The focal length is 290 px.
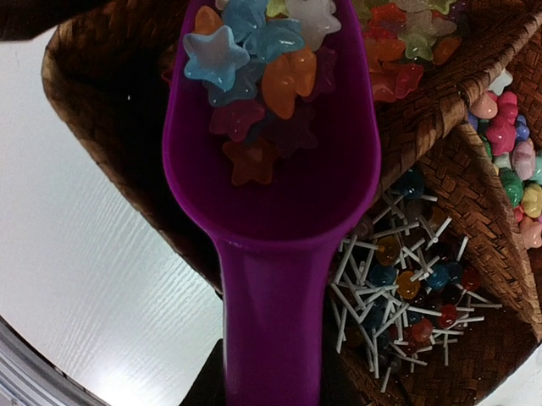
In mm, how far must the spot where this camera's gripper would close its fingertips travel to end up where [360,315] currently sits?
81

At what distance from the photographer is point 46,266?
0.548 ft

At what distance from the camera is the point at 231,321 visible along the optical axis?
2.50 inches

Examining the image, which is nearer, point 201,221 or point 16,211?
point 201,221

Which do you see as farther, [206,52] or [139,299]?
[139,299]

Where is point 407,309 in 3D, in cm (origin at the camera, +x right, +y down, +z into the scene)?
(8.6, 6.4, 15.3)

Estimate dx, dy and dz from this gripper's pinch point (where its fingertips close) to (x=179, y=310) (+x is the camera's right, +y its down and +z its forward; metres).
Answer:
(-0.055, 0.018, 0.081)

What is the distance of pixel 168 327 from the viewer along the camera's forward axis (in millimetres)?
178

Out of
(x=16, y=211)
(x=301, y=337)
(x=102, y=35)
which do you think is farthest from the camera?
(x=16, y=211)

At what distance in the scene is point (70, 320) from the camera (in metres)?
0.177

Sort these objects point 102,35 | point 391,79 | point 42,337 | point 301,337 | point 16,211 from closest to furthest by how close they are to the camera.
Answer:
point 301,337 < point 102,35 < point 391,79 < point 16,211 < point 42,337

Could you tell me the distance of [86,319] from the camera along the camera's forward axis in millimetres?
176

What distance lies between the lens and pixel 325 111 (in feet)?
0.305

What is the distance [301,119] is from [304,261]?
50 millimetres

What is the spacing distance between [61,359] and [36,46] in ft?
0.819

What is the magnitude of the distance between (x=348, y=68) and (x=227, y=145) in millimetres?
47

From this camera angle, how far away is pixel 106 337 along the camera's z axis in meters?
0.180

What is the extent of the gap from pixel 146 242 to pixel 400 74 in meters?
0.170

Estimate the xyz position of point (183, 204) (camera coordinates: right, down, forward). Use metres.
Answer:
(-0.019, 0.000, 0.066)

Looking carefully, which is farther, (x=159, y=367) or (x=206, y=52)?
(x=159, y=367)

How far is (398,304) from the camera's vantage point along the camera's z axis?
0.151m

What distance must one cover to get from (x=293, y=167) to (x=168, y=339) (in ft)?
0.513

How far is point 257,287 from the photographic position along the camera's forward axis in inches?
2.43

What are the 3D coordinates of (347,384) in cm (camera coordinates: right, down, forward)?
(2.2, 4.9, 6.6)

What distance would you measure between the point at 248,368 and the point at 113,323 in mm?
163

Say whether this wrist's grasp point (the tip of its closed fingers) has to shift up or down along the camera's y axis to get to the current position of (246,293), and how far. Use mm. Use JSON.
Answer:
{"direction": "up", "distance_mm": 32}

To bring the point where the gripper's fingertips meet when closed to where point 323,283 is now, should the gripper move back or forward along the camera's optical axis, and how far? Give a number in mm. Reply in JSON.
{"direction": "back", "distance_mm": 28}
